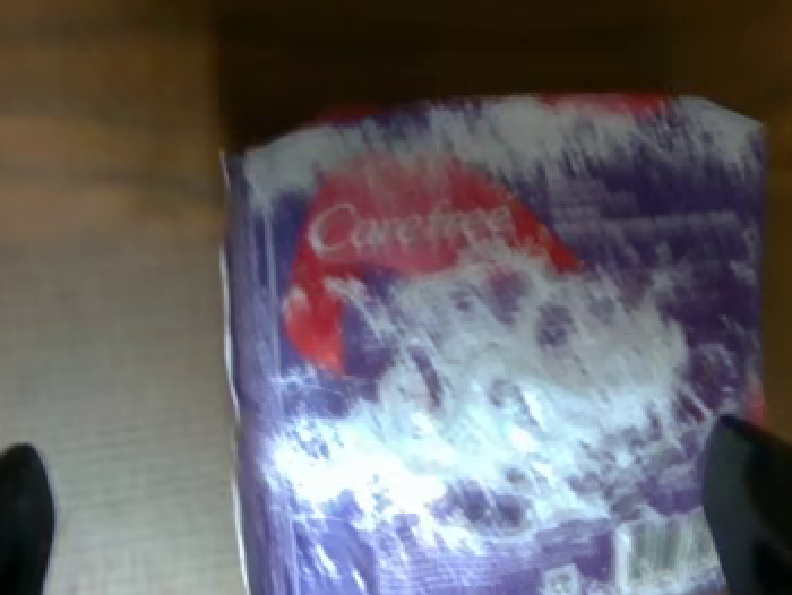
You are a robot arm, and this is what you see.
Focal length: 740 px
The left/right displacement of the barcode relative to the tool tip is 0.068 m to the right.
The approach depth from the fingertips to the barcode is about 0.048 m.
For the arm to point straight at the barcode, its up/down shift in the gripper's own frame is 0.061 m down.
